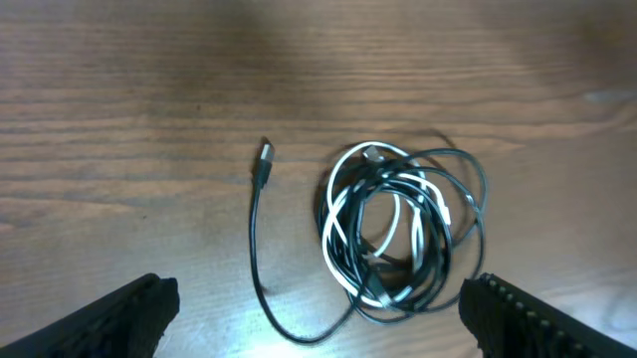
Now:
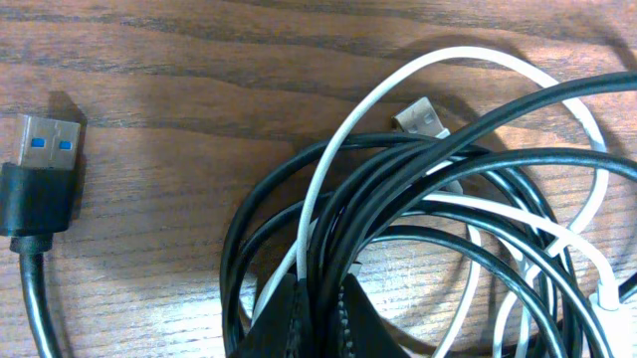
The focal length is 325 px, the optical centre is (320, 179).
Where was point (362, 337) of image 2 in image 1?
on the gripper
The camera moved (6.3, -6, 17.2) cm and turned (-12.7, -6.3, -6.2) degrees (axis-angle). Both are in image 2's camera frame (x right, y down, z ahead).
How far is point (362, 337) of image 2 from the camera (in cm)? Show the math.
Match in image 1: it moves with the camera, so can't triangulate
Estimated depth ≈ 6.1 cm
